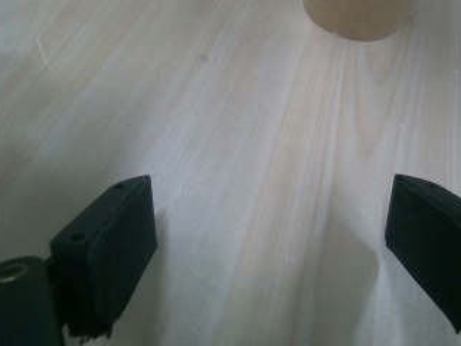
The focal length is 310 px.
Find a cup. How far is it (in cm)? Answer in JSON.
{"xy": [360, 19], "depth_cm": 14.4}
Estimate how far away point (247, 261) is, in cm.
10.6
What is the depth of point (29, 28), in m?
0.142
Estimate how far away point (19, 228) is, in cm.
10.3
